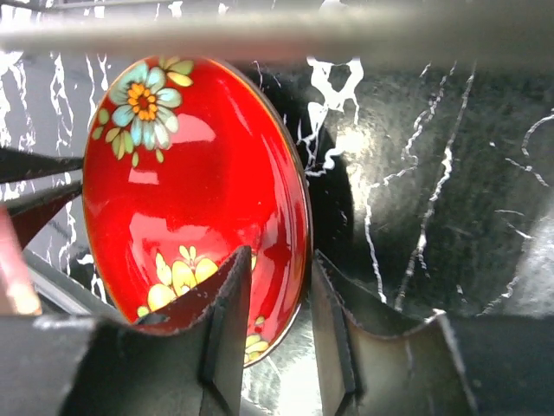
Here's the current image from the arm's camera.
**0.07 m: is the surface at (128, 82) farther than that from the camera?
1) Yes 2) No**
1

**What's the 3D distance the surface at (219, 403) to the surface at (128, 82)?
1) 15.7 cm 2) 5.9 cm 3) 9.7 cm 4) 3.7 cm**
1

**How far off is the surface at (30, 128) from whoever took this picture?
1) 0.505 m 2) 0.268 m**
2

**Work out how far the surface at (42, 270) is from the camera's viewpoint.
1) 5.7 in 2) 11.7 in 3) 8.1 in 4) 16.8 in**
2

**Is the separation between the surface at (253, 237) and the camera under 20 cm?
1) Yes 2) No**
1

